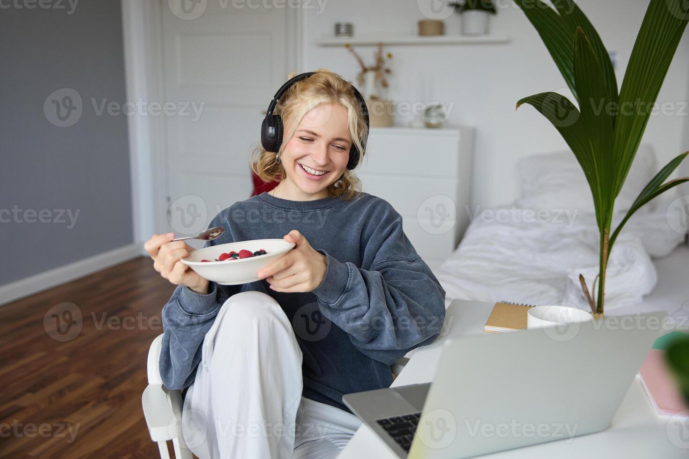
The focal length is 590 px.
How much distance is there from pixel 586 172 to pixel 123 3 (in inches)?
139

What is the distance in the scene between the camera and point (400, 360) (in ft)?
3.68

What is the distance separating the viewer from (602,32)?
330 centimetres

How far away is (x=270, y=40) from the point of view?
385 centimetres

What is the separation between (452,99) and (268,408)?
3.04 metres

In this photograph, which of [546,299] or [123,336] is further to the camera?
[123,336]

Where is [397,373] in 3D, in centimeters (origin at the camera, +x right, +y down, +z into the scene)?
(10, 27, 112)

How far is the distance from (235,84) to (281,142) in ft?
9.40

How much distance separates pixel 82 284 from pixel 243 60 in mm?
1739

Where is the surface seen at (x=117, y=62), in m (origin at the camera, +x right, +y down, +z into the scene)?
(-1.46, -1.08, 3.83)

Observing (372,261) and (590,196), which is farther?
(590,196)

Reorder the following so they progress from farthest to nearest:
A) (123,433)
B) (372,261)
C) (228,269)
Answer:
(123,433), (372,261), (228,269)

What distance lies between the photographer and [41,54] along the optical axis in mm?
3242

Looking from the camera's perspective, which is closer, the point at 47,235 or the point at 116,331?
the point at 116,331

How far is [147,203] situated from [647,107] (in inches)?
143

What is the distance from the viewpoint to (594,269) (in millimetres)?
1879

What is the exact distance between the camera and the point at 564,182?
3.07 meters

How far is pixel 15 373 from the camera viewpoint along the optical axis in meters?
2.32

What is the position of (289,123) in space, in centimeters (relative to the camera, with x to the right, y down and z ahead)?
(-11, -22, 123)

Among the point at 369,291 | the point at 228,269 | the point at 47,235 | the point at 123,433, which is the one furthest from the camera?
the point at 47,235

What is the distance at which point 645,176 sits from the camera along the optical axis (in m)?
3.14

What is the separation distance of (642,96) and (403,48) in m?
2.69

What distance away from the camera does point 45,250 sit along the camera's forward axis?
338cm
